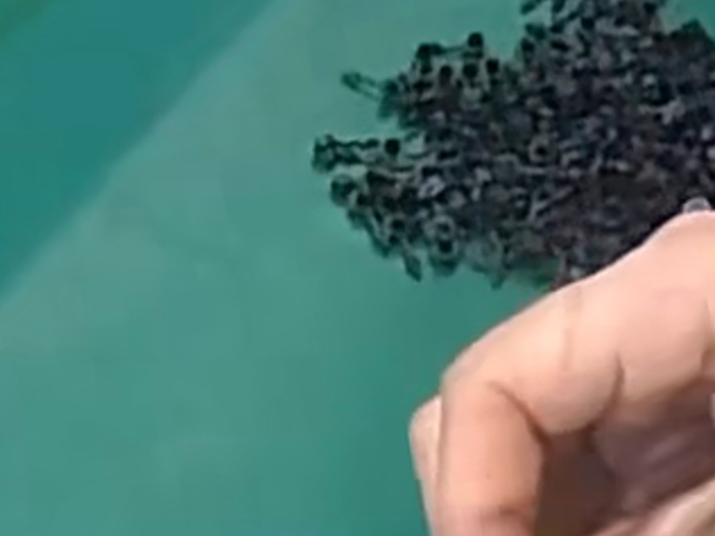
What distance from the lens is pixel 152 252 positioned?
1.151 ft

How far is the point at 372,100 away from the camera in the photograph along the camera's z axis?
0.397 m

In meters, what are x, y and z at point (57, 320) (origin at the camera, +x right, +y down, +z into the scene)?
(-0.068, 0.012, 0.337)

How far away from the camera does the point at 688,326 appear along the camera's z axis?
0.230 meters

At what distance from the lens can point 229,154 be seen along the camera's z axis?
0.378m

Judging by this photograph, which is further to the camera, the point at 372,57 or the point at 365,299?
the point at 372,57

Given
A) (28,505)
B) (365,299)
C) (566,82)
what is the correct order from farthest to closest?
(566,82), (365,299), (28,505)

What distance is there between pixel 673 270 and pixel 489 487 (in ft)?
0.140

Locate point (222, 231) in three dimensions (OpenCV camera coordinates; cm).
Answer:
(-3.2, -0.9, 36.1)

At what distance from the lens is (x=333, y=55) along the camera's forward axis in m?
0.410

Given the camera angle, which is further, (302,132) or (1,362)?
(302,132)

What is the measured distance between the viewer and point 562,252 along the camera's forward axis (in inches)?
14.61

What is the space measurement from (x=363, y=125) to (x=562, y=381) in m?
0.168

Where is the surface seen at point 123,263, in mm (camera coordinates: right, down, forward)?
(-54, -1, 348)

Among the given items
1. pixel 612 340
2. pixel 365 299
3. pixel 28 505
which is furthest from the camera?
pixel 365 299

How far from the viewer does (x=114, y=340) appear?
0.337m

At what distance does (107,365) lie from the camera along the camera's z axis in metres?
0.334

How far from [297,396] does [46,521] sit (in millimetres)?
63

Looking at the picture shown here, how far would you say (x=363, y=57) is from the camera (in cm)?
40.7

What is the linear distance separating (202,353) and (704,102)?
0.500 ft

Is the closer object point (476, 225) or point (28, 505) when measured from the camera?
point (28, 505)

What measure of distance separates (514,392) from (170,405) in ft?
0.388

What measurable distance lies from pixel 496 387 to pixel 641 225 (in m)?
0.154
